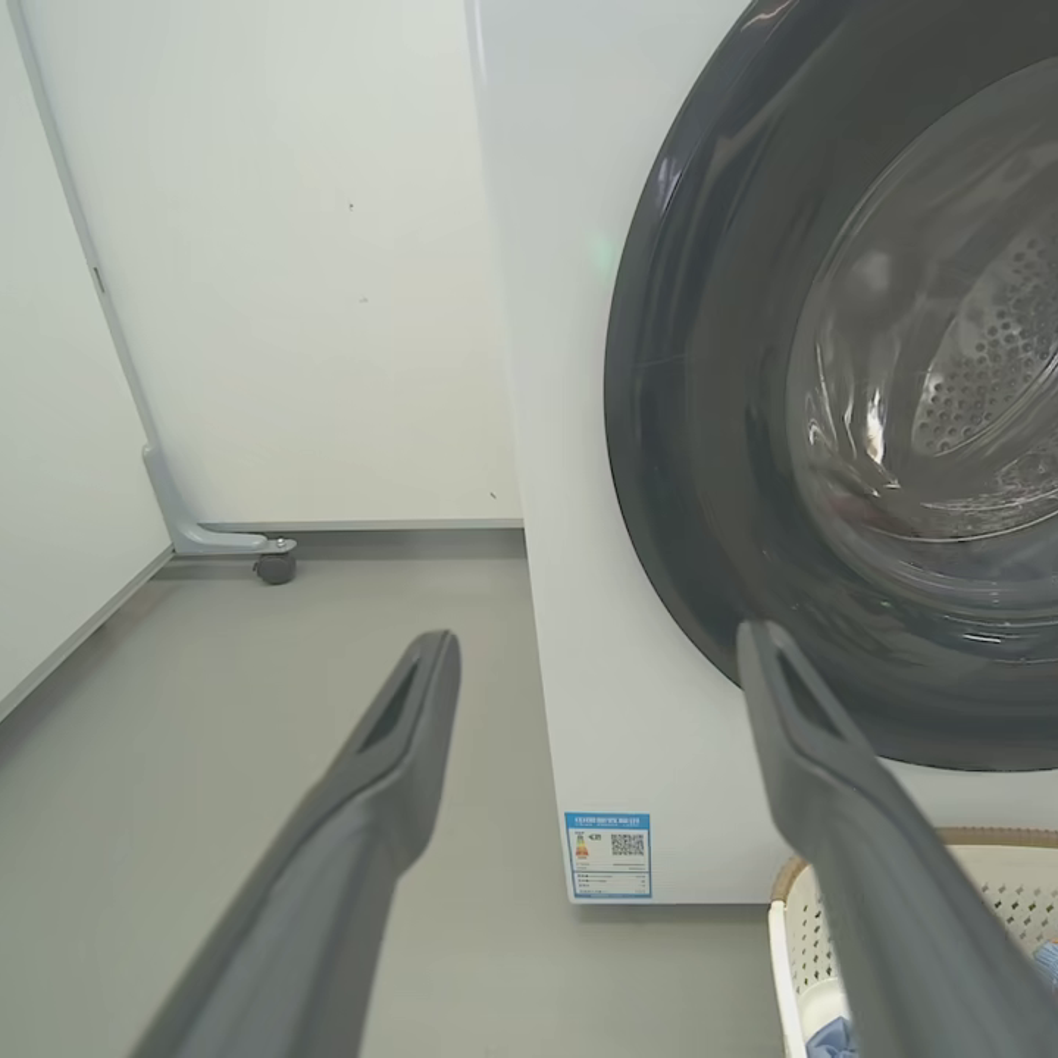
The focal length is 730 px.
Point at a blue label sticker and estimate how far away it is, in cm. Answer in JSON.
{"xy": [612, 835], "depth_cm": 55.0}
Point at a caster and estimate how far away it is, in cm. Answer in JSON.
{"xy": [271, 563], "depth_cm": 106.9}
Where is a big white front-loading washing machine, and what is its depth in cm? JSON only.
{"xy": [1016, 284], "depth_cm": 38.9}
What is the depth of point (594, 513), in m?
0.411
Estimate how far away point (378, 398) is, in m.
0.952
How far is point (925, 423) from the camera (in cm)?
43.4
